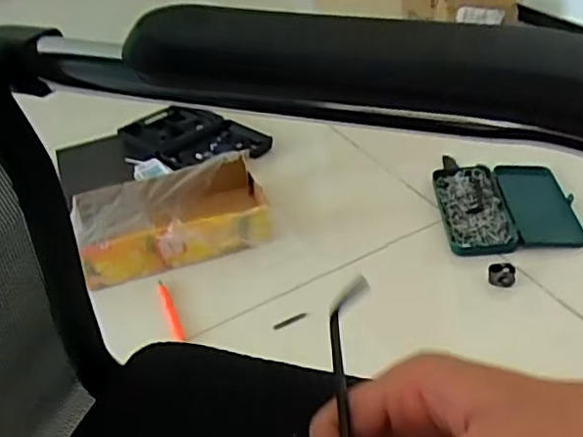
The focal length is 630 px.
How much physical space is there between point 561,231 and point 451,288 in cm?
24.0

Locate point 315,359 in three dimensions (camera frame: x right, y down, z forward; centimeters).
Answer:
(3.9, 23.0, 103.1)

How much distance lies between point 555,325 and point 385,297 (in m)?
0.270

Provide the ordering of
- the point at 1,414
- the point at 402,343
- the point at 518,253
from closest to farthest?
1. the point at 1,414
2. the point at 402,343
3. the point at 518,253

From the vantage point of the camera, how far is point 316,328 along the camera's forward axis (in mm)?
1028

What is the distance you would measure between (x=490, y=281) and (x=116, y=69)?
0.854 meters

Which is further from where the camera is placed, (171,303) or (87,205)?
(87,205)

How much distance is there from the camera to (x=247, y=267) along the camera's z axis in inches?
43.67

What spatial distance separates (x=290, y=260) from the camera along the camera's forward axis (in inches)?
44.96

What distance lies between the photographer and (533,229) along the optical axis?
1107mm

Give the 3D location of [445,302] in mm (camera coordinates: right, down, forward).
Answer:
(252, 137, 1022)

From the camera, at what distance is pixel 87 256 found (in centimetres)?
109.3

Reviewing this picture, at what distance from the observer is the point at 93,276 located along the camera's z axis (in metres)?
1.106

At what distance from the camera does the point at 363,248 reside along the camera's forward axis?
1.205 metres

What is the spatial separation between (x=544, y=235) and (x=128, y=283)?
73.2 centimetres

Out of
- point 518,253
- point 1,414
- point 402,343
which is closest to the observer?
point 1,414

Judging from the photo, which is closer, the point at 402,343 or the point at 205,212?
the point at 402,343

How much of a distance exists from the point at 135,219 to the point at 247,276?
0.751 feet

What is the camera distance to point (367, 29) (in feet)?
0.927

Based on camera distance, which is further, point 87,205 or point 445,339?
point 87,205

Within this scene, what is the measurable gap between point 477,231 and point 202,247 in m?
0.498

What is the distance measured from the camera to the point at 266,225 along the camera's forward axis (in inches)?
44.43

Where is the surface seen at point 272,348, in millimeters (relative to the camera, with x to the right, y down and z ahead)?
(-30, 211, 1027)
